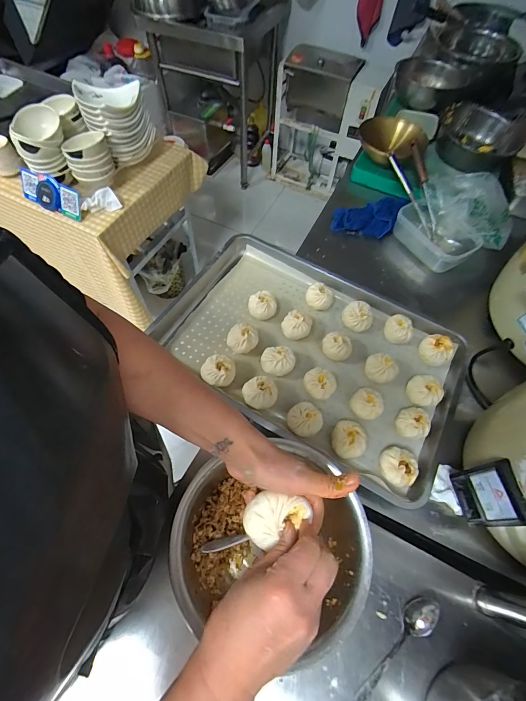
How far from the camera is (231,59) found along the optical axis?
62.39 inches

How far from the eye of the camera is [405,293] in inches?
33.24

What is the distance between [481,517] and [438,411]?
20.2cm

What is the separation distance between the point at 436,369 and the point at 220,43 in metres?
1.757

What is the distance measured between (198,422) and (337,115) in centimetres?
203.3

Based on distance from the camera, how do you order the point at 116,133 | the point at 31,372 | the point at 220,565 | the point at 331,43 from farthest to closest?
the point at 331,43
the point at 116,133
the point at 220,565
the point at 31,372

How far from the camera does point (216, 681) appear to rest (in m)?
0.235

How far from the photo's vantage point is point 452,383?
0.672 metres

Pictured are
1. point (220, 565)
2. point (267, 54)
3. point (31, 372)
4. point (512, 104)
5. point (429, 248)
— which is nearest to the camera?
point (31, 372)

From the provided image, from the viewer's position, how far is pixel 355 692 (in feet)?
1.453

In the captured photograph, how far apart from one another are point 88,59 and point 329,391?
2.590 meters

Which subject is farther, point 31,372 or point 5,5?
point 5,5

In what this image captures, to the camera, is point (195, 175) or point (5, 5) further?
point (5, 5)

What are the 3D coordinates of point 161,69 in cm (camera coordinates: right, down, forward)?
(-56.0, -154.8, 180.2)

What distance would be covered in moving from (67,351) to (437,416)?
0.644 meters

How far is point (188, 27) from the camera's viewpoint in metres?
1.580

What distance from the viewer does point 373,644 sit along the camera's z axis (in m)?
0.469

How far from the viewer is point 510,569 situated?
1.804 ft

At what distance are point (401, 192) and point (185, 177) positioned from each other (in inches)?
30.35

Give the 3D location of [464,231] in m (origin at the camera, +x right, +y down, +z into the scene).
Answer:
(0.524, -0.309, 0.851)

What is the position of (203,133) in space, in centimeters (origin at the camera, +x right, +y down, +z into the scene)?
(-35.7, -129.8, 195.4)

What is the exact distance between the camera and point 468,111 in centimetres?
101.5

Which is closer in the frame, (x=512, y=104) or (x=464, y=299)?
(x=464, y=299)
